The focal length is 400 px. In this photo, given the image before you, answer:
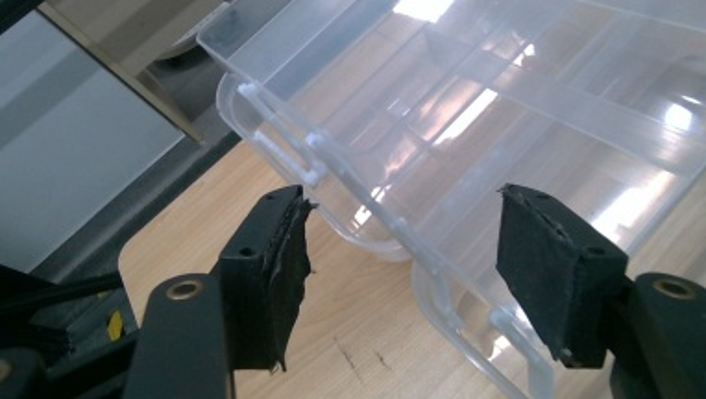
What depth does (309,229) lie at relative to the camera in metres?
0.379

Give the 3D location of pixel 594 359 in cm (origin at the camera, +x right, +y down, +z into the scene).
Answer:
(4.6, 3.0, 7.5)

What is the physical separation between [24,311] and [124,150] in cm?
53.8

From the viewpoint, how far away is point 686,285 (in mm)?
66

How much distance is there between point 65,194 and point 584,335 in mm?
1556

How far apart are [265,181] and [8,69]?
1.046m

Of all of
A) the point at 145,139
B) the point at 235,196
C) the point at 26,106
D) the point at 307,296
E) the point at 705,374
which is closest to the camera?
the point at 705,374

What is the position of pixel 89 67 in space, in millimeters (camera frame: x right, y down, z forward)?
(-744, -374, 1136)

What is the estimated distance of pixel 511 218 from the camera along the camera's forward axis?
97 millimetres

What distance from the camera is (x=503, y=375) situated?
0.262 meters

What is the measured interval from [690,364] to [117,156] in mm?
1522

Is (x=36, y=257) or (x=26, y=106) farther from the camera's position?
(x=36, y=257)

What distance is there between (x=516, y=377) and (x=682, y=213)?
159mm

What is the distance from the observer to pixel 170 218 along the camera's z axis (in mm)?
457

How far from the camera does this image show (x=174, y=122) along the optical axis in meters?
1.373

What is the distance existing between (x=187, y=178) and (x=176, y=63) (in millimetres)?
699

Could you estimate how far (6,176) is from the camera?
1172 millimetres

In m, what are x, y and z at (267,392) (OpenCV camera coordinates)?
(-0.068, 0.152, 0.320)

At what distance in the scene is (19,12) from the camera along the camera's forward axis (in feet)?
2.490

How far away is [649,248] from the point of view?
264mm

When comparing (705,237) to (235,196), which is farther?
(235,196)

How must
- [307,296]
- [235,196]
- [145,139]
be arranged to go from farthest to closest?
[145,139] → [235,196] → [307,296]
